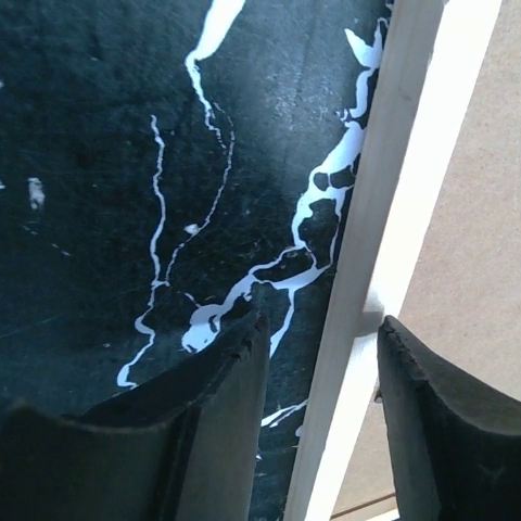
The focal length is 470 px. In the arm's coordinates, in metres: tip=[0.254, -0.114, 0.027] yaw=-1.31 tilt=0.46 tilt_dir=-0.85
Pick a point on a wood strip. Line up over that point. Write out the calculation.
Wood strip: pixel (441, 29)
Where the gripper would land: (305, 293)
Offset right in the image: about 0.027 m
Offset up in the image: about 0.084 m
Image right, in the arm's axes = (cos(yaw), sin(yaw)) = (cos(-1.31), sin(-1.31)) = (0.258, -0.966)
Image up, in the arm's axes = (-sin(yaw), cos(yaw)) = (0.966, 0.258)
Move = offset right * image right + offset up * image up = 0.027 * (0.258, -0.966) + 0.084 * (0.966, 0.258) = (0.088, -0.004) m
Target = tip + move = (0.254, -0.114) + (0.088, -0.004) = (0.342, -0.118) m
Length of the move = sqrt(0.088^2 + (-0.004)^2) = 0.088 m
Already lined up (within 0.02 m)? 0.088 >= 0.02, so no
